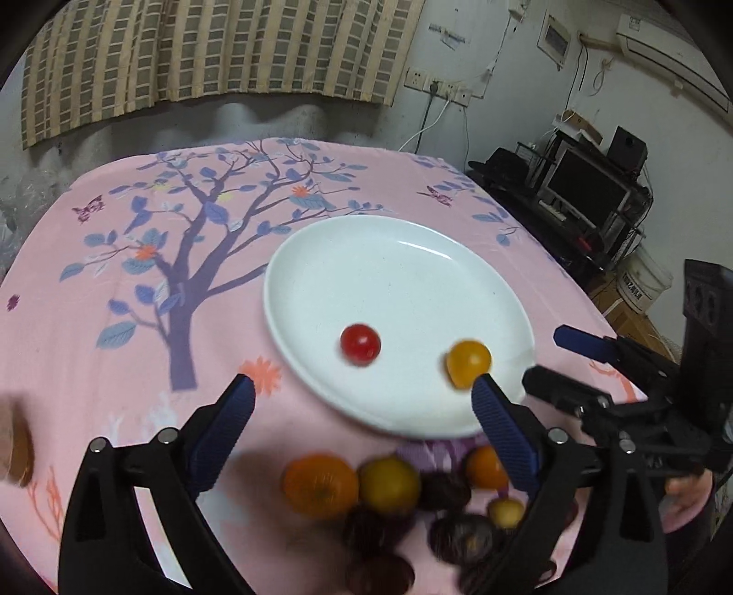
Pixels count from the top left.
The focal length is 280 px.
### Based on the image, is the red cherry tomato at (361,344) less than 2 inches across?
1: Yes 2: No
1: Yes

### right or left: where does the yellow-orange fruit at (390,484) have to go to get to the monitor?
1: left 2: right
2: right

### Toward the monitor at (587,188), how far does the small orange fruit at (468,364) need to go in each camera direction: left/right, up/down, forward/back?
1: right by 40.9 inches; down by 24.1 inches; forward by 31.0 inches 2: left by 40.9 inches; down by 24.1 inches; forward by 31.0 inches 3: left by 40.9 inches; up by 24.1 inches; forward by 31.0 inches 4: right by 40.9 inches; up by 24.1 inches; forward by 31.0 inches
4: right by 40.9 inches; up by 24.1 inches; forward by 31.0 inches

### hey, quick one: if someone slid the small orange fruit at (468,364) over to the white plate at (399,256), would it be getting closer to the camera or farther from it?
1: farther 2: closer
1: farther

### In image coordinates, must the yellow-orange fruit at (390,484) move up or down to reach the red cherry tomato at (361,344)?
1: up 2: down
1: up

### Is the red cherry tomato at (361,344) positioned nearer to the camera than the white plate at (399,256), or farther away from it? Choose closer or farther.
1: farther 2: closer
2: closer

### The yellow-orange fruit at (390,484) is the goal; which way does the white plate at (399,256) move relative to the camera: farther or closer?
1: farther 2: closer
2: closer

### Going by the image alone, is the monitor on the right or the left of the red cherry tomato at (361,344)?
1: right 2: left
1: right

